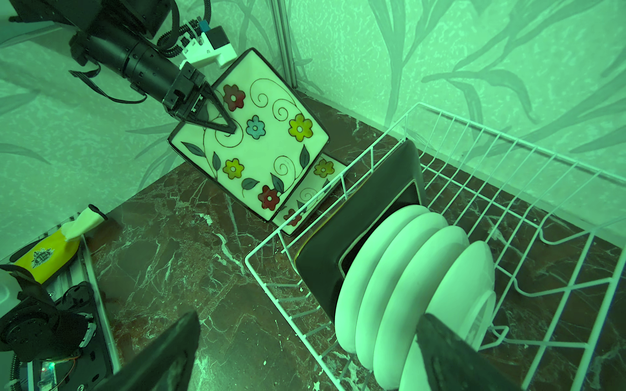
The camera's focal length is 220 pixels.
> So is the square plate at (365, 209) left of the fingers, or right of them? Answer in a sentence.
To center on the square plate at (365, 209), the arm must translate right.
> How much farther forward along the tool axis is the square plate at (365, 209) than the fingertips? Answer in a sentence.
For the fingertips to be even with the square plate at (365, 209), the arm must advance 13.7 cm.
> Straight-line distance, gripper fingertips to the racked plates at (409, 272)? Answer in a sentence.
The racked plates at (409, 272) are located 15.6 cm from the end effector's fingertips.
